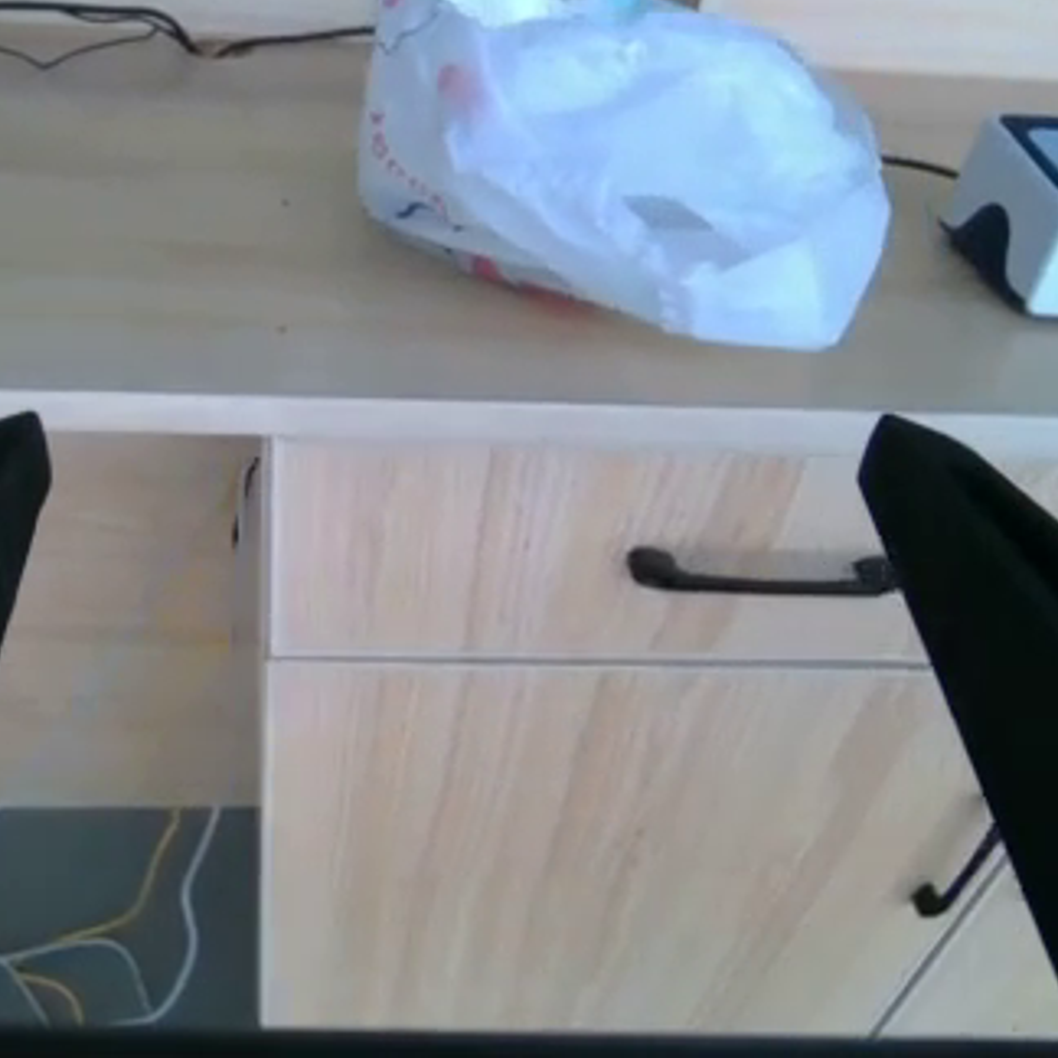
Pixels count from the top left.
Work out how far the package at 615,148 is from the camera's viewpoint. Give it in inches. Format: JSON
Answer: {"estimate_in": 15.0}
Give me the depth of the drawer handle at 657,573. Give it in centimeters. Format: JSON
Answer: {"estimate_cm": 48.6}
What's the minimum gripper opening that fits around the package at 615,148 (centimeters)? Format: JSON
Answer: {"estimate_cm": 10.5}
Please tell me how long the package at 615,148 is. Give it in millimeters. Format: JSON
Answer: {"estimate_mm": 215}
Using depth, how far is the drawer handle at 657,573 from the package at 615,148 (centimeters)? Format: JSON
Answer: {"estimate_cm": 19.3}
